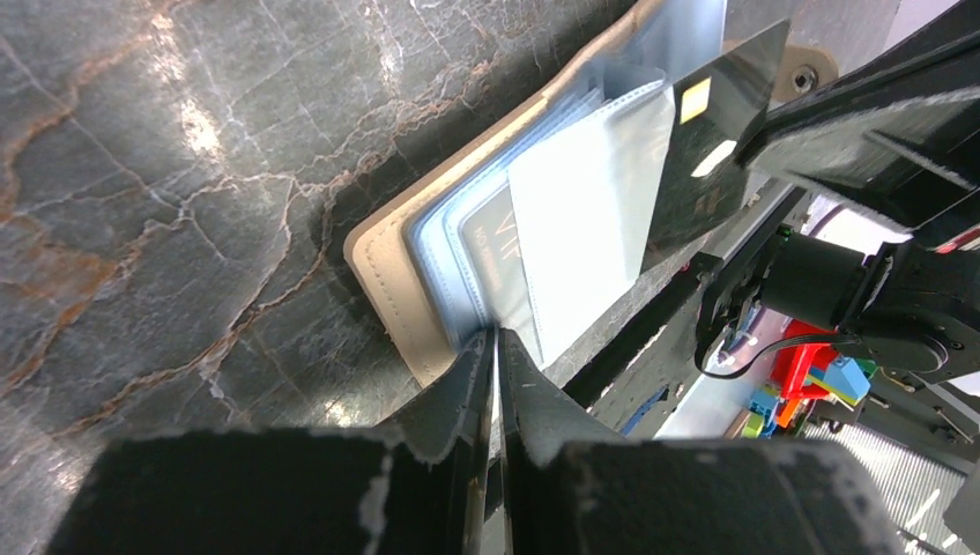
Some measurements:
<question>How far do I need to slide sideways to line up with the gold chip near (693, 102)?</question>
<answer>Right 5 cm.</answer>
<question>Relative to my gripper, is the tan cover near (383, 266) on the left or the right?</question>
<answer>Left.</answer>
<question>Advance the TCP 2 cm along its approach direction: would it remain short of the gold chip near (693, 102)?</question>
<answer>Yes.</answer>
